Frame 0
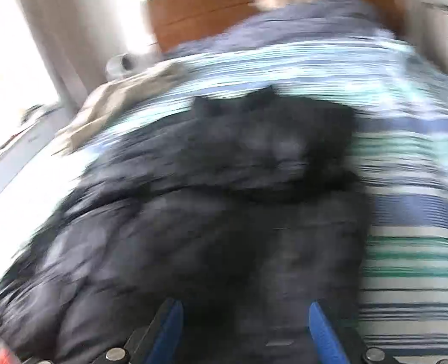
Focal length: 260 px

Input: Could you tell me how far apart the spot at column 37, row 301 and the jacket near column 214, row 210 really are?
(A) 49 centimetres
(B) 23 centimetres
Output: (B)
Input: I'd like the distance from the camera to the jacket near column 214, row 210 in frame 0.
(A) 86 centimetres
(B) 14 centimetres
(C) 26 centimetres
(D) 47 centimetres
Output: (C)
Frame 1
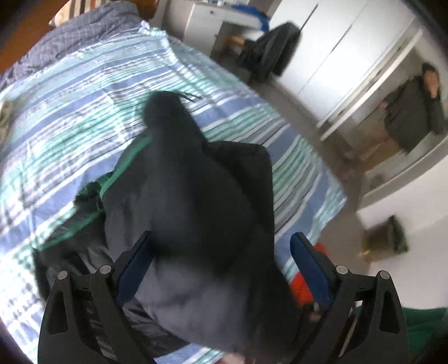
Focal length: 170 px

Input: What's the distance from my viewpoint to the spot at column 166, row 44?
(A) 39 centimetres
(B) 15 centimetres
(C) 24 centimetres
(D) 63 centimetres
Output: (D)
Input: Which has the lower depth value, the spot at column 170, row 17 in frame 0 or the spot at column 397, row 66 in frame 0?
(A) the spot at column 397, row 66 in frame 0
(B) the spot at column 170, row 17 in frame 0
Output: (A)
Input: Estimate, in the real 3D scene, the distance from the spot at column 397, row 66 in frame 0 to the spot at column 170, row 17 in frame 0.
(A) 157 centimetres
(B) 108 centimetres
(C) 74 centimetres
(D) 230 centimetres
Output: (A)
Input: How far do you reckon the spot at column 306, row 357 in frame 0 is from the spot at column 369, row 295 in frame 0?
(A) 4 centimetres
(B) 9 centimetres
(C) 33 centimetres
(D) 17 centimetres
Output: (B)
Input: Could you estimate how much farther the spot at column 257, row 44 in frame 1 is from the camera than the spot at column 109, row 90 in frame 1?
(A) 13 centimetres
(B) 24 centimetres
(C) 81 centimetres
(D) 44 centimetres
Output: (C)
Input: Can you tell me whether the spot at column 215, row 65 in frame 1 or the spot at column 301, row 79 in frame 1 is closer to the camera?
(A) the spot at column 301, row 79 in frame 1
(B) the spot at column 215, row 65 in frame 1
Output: (B)
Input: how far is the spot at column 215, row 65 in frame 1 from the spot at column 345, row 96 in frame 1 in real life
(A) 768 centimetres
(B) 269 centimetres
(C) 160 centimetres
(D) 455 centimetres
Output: (C)
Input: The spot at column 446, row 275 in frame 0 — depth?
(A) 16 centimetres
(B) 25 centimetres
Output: (A)
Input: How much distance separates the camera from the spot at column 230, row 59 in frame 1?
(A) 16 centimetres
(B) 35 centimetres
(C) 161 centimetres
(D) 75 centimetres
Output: (C)
